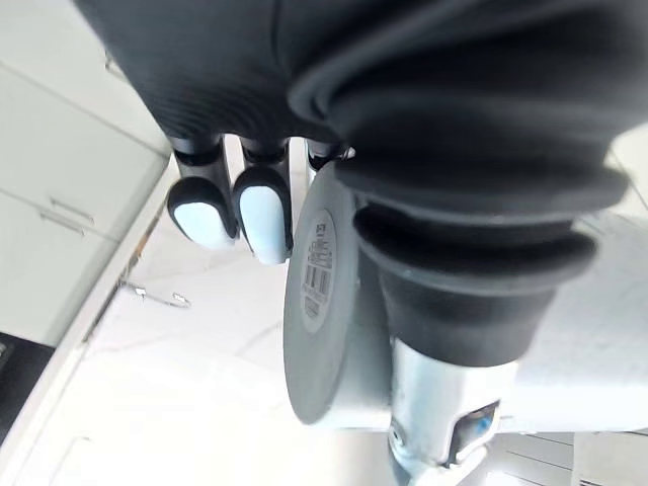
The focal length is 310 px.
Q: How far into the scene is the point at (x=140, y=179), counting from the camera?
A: 107.4 cm or so.
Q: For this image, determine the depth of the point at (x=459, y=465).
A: Approximately 7.5 cm.
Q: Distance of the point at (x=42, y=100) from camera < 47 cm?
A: No.
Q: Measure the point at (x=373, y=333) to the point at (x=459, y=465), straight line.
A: Looks like 3.8 cm.
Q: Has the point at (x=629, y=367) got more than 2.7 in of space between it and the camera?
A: Yes.
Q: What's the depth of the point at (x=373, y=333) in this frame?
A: Its depth is about 7.7 cm.
